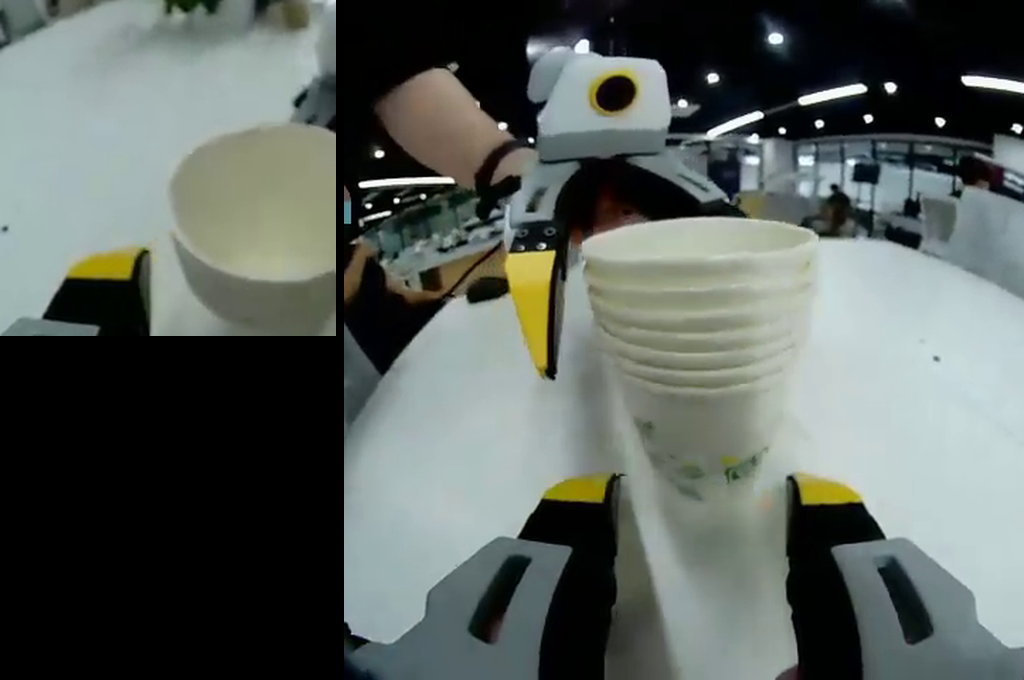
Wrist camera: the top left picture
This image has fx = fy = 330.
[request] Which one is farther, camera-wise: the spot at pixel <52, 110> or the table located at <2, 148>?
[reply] the spot at pixel <52, 110>
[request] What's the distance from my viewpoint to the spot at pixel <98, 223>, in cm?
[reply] 26.8 cm
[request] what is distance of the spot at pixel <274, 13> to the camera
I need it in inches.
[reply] 24.3 in
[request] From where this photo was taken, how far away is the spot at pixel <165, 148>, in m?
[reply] 0.333 m
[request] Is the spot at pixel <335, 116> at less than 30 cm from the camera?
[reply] yes
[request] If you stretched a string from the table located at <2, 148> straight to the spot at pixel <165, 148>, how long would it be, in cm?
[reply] 22.1 cm
